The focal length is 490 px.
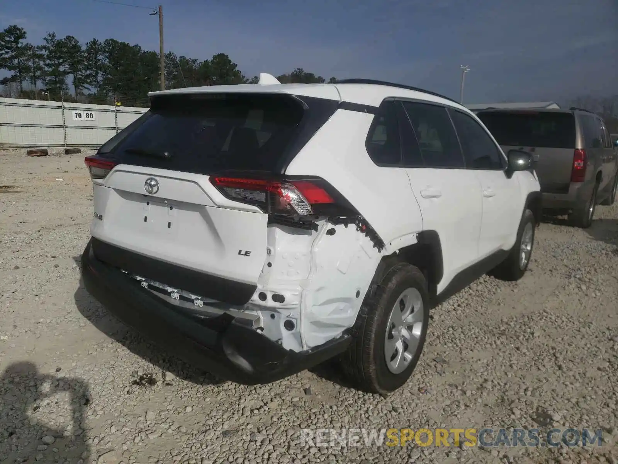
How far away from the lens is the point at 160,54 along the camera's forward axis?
28375 mm

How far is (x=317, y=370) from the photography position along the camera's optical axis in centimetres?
330

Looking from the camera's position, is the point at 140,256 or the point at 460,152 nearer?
the point at 140,256

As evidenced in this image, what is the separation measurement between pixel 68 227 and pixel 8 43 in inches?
1992

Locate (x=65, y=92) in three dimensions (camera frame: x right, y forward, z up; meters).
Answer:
(-22.64, 45.81, 12.96)

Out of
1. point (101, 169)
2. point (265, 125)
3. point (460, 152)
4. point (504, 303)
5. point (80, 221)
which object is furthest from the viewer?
point (80, 221)

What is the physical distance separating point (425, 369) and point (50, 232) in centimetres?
525

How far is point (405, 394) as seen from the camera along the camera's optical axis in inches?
122

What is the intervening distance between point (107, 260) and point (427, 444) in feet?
6.93

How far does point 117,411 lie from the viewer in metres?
2.81

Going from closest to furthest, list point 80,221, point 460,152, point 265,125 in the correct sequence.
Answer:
point 265,125, point 460,152, point 80,221

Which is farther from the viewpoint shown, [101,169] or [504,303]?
[504,303]

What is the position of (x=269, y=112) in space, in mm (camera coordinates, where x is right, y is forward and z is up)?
(-204, 2516, 607)

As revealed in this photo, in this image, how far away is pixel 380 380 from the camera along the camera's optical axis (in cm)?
285

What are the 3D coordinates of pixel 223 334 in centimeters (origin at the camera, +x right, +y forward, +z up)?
(-40, 233, -48)

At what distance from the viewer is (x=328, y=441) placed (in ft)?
8.69

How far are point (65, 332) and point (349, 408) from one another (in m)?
2.21

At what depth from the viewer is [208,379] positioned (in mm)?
3164

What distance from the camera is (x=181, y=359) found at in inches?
101

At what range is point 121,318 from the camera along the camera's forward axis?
2822 millimetres

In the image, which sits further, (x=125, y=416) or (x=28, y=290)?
(x=28, y=290)

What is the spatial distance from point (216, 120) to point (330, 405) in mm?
1774

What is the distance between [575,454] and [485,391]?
2.08ft
